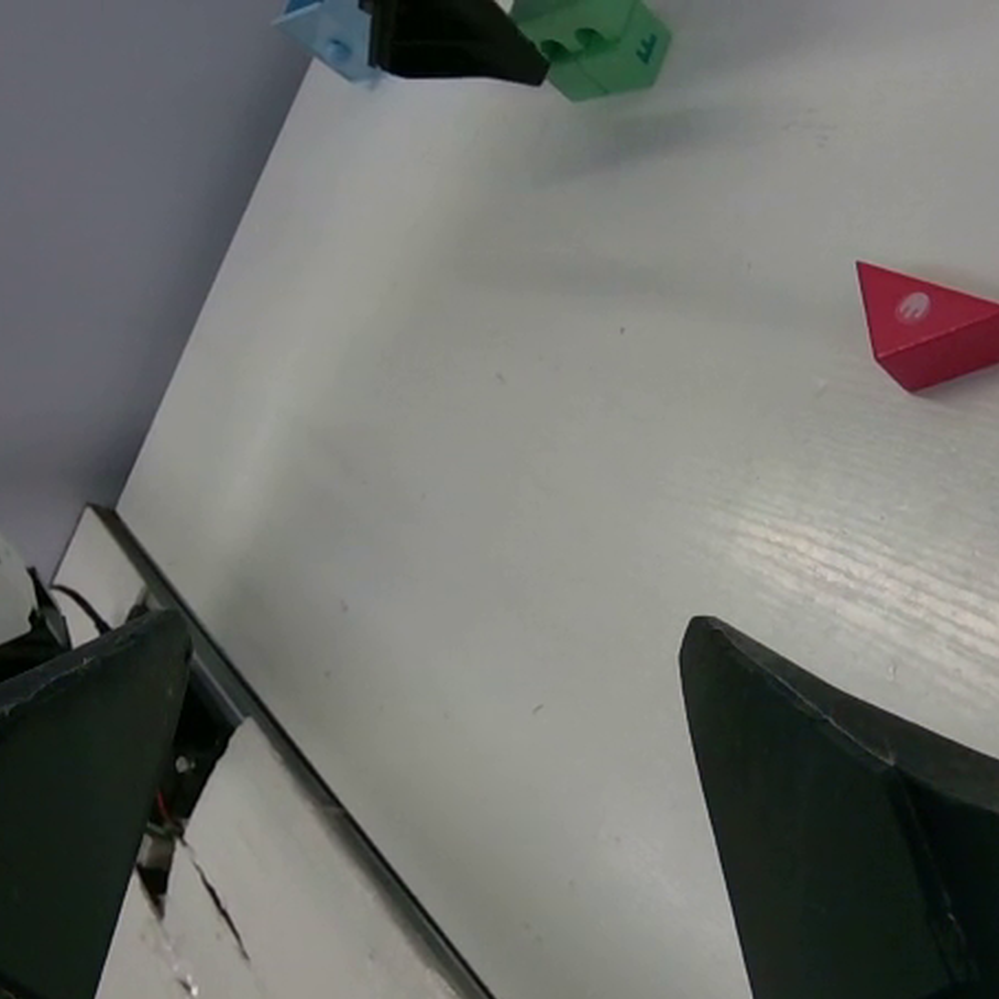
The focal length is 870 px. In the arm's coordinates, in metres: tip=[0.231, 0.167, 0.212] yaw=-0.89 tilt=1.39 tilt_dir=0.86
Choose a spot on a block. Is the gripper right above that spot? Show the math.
Block: pixel (936, 335)
Spot straight below the gripper: (880, 770)
Gap right in the image ≈ 0.054 m
Gap up in the image ≈ 0.124 m
Image right, in the arm's axes = (cos(yaw), sin(yaw)) = (cos(-0.89), sin(-0.89)) = (0.629, -0.777)
Image up, in the arm's axes = (-sin(yaw), cos(yaw)) = (0.777, 0.629)
Move = gap right × image right + gap up × image up = 0.054 × (0.629, -0.777) + 0.124 × (0.777, 0.629) = (0.130, 0.036) m
New position = tip + move = (0.231, 0.167) + (0.130, 0.036) = (0.361, 0.203) m
Distance to move = √(0.130² + 0.036²) = 0.135 m
Lined up (within 0.02 m)? 0.135 ≥ 0.02, so no
